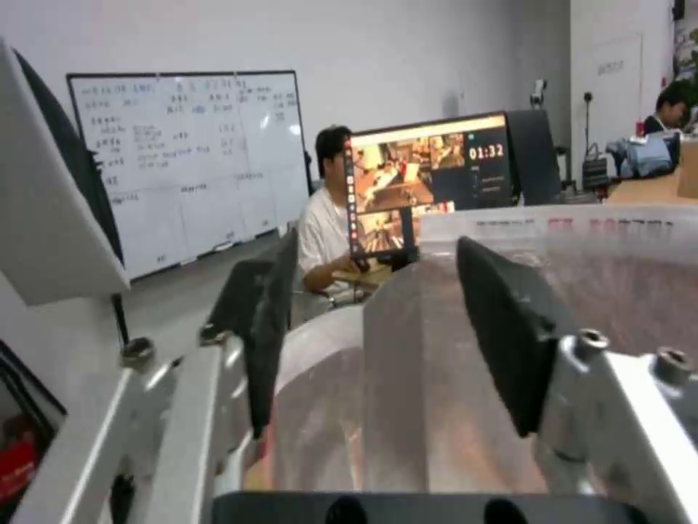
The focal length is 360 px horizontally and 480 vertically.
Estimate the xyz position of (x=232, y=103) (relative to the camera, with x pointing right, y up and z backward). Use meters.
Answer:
(-0.890, 0.926, -2.722)

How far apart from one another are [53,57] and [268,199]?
1493 millimetres

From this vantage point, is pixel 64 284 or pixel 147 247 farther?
pixel 147 247

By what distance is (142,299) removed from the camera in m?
2.486

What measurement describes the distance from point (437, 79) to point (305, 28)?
6.421ft

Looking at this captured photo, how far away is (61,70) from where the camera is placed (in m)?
2.097

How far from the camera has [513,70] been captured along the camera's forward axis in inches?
218.36

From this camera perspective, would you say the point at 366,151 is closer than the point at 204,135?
Yes

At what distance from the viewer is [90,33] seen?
2.176m

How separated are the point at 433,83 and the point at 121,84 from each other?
3408mm

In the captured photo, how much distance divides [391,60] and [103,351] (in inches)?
133.07

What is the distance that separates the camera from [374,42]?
3746mm

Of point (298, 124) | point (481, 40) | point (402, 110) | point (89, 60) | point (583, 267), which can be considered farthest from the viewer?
point (481, 40)

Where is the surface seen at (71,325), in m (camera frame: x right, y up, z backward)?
(-1.741, -0.289, -2.214)

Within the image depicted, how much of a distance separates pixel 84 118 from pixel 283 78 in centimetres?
145.6

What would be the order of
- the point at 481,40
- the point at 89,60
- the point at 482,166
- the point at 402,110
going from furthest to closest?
the point at 481,40
the point at 402,110
the point at 89,60
the point at 482,166

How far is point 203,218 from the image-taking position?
103.64 inches

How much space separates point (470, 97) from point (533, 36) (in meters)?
1.741

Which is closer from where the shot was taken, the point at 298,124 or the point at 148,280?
the point at 148,280

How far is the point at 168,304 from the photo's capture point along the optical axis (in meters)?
2.600

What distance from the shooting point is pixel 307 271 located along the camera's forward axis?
1.937 m

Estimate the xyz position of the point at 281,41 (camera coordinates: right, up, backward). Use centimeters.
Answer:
(-57.2, 144.0, -305.3)

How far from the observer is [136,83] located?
7.493 ft
